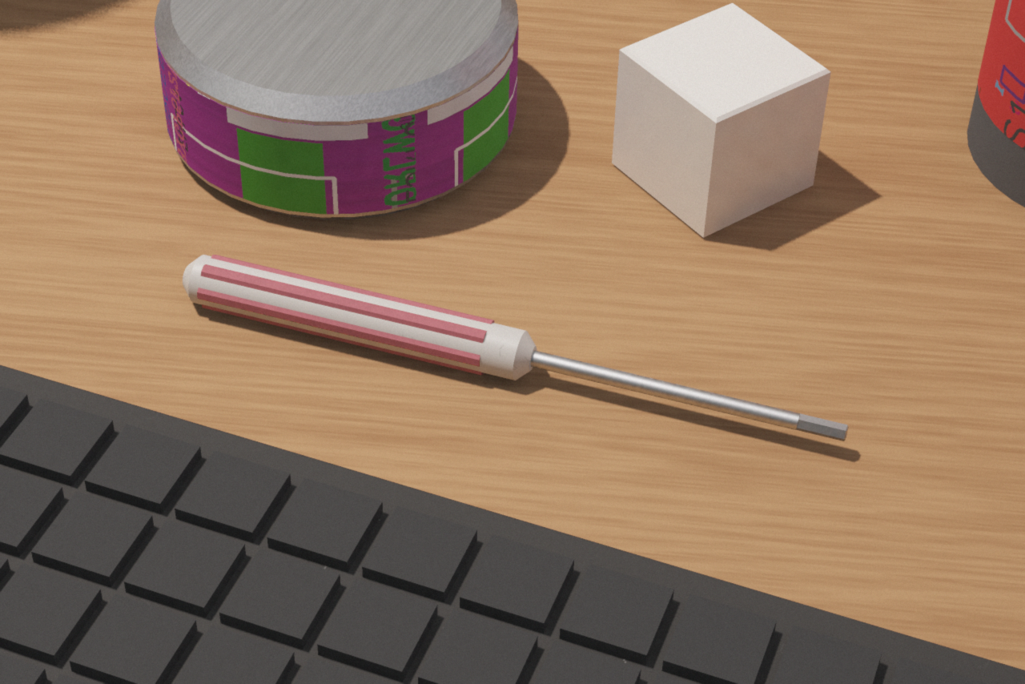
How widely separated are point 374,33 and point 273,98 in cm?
3.2

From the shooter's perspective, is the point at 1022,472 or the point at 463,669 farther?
the point at 1022,472

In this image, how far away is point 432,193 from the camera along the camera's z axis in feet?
1.474

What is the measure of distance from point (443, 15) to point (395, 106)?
33mm

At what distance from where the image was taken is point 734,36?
17.68 inches

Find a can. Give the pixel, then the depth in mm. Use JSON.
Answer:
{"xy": [338, 98], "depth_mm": 427}

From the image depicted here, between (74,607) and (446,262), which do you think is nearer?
(74,607)

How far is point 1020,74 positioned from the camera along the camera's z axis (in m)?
0.443

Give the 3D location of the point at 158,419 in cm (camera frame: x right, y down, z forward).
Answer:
(-6.9, 1.5, 38.3)

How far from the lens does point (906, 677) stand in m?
0.336

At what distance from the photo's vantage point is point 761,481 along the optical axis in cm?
39.3

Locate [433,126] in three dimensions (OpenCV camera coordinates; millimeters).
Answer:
(-18, -48, 437)

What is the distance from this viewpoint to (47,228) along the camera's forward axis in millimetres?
447

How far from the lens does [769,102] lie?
1.420ft

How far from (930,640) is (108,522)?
0.505 feet

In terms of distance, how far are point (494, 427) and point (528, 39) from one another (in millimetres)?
142

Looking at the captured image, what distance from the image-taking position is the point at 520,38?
50.7 centimetres

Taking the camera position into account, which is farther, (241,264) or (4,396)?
(241,264)
